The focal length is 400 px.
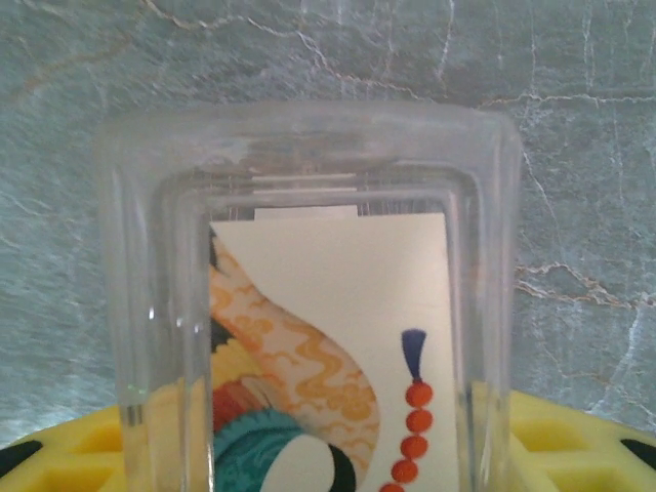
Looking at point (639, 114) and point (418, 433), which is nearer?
point (418, 433)

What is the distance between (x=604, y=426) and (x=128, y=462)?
0.077 meters

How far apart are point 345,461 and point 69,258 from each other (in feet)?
0.262

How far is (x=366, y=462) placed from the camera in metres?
0.061

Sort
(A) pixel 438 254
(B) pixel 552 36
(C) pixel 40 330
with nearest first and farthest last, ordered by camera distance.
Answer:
1. (A) pixel 438 254
2. (C) pixel 40 330
3. (B) pixel 552 36

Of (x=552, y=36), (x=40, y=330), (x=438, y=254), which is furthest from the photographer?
(x=552, y=36)

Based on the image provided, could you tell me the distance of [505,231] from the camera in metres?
0.120

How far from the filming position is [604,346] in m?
0.129

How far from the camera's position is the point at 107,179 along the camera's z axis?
0.320ft

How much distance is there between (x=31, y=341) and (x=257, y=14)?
9.8 centimetres

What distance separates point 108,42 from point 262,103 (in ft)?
0.127

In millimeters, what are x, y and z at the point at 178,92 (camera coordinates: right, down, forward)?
(-36, -38, 99)

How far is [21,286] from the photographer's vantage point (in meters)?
0.095

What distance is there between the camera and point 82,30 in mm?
94

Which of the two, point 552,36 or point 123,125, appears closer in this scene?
point 123,125

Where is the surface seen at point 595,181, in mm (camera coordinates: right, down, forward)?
(85, -20, 125)

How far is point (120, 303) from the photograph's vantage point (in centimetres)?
9.9

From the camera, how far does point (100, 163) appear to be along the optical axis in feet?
0.318

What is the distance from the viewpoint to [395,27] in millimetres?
109

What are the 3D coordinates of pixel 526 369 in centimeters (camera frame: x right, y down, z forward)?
(6.3, 3.8, 12.4)

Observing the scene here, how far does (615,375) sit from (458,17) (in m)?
0.123

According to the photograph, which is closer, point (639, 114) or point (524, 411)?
point (524, 411)

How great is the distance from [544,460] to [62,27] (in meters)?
0.130
